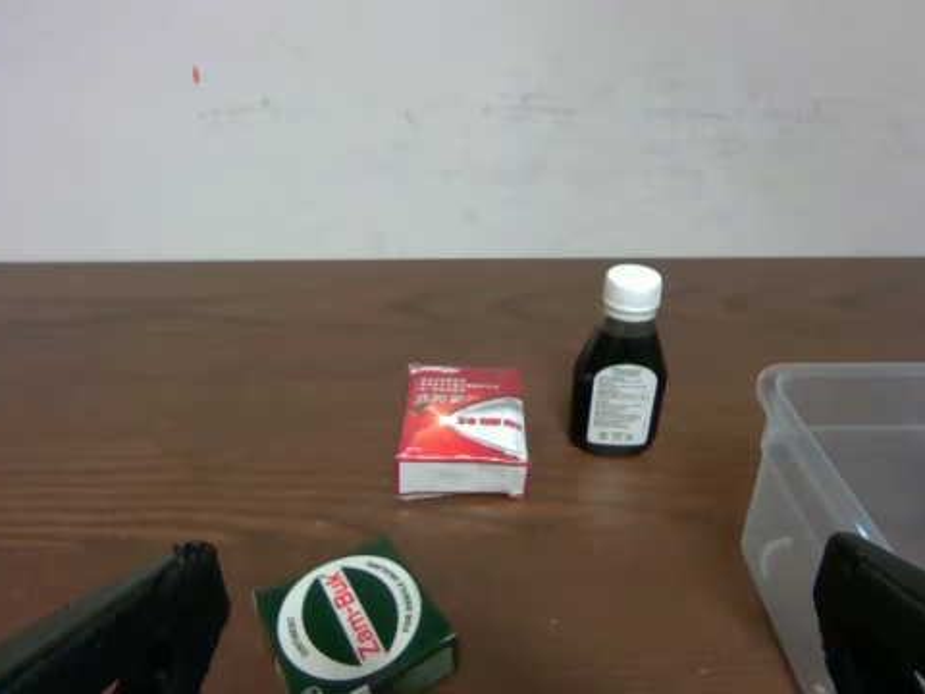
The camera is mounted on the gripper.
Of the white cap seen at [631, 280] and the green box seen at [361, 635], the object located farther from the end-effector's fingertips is the white cap.
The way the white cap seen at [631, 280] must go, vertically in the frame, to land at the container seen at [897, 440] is down.
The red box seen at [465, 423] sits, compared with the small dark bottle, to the left in the photo.
